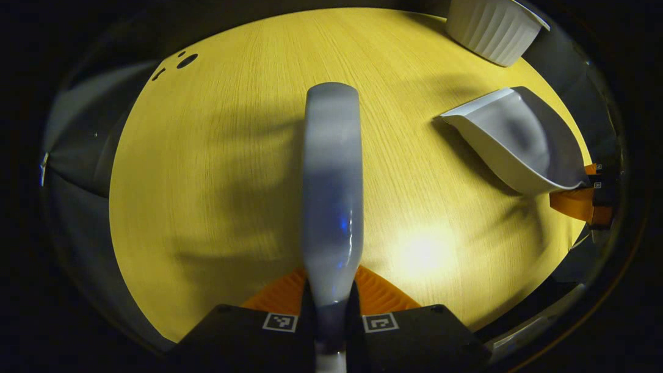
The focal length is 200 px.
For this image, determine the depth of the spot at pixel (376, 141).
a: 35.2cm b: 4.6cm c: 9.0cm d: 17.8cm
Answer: d: 17.8cm
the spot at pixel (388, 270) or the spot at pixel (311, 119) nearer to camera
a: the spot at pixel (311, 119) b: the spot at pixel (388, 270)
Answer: a: the spot at pixel (311, 119)
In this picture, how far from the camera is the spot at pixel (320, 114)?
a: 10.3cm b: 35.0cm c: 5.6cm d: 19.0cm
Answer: a: 10.3cm
